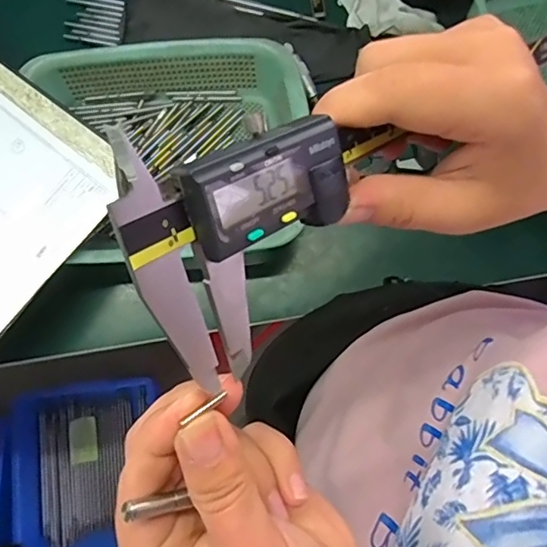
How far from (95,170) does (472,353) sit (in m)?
0.357

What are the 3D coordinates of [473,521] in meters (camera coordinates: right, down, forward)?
(0.083, 0.103, 0.231)

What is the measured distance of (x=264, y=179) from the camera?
0.527ft

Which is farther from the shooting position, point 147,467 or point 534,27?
point 534,27

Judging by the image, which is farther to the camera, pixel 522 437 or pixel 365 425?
pixel 365 425

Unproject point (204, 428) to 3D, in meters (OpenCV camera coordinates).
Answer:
(-0.022, 0.048, 0.170)

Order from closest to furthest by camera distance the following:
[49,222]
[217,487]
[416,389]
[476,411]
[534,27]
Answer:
[217,487], [476,411], [416,389], [49,222], [534,27]

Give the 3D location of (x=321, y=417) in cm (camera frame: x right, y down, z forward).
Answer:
(3.8, 11.5, 43.6)

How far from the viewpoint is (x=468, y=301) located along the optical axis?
0.418 m

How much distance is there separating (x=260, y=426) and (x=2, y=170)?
39.6cm

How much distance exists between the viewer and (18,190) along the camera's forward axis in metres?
0.482

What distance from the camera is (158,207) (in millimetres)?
145

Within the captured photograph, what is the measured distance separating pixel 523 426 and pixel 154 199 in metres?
0.185

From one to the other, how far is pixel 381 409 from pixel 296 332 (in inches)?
5.21

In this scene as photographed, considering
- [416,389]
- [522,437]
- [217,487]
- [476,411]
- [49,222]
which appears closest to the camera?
[217,487]

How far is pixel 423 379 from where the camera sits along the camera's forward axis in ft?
1.146

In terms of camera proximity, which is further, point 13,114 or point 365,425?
point 13,114

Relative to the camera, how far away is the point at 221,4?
1.932 feet

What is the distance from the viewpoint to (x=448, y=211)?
19.9 centimetres

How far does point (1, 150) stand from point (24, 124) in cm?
3.2

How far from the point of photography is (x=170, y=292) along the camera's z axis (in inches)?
6.05

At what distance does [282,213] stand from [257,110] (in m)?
0.458

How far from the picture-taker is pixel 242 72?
555mm
